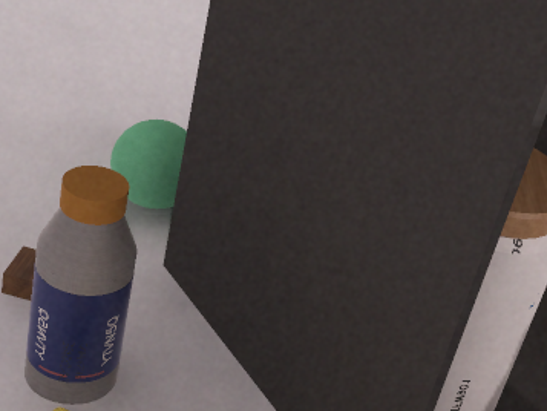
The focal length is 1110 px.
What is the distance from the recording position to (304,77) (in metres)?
0.529

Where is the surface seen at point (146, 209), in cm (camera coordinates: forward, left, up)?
(73.1, 8.0, -0.3)

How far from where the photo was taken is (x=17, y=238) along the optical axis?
680 millimetres

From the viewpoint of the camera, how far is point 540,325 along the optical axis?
69.7 centimetres

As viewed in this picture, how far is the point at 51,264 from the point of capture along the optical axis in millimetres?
533

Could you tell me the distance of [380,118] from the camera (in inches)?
19.04

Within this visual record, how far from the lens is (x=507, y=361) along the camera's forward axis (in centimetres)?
57.2

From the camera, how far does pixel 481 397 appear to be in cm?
57.8

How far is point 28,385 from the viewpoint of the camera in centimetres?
58.2

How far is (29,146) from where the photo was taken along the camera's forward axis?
0.765 m
